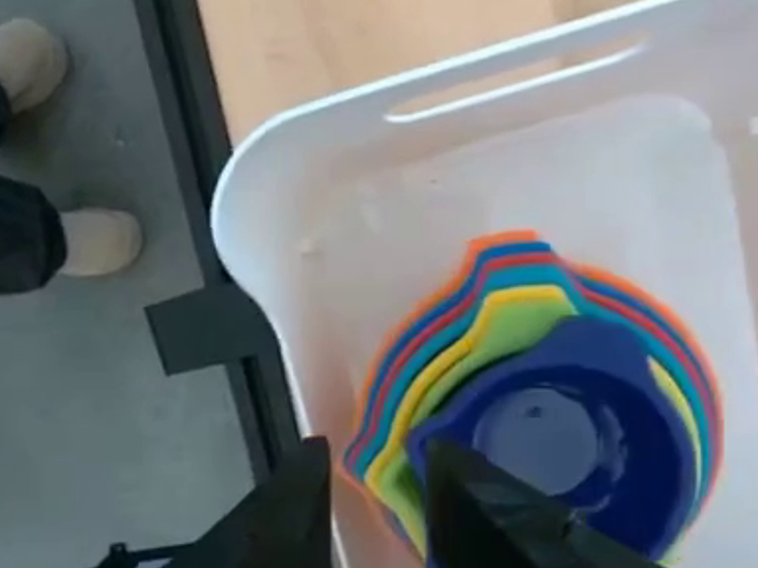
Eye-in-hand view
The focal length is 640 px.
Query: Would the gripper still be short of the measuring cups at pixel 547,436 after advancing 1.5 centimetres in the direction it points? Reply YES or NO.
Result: YES
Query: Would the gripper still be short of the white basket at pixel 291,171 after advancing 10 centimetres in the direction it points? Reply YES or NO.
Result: NO
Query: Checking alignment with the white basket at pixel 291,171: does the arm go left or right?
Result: Left
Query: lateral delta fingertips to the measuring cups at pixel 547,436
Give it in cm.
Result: 3.7 centimetres to the right
